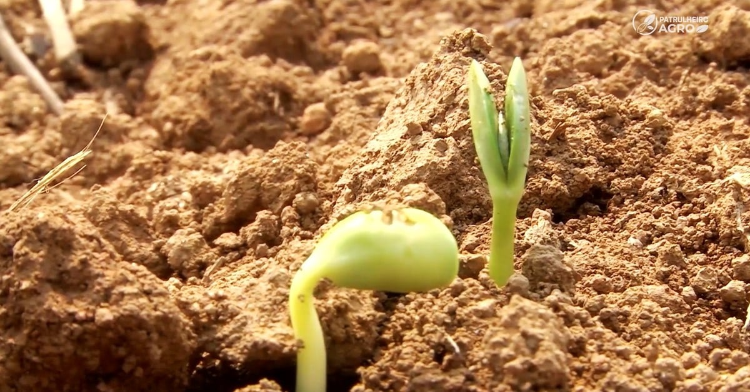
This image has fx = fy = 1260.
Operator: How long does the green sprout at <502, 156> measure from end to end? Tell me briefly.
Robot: Somewhere around 23 mm.
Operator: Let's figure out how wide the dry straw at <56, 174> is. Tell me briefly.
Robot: Something like 2 mm.
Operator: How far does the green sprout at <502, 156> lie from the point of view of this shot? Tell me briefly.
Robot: 129 mm.
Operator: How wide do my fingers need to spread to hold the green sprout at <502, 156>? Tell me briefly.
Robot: Around 5 mm across.
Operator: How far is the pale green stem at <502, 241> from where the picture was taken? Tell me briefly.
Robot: Around 130 mm.
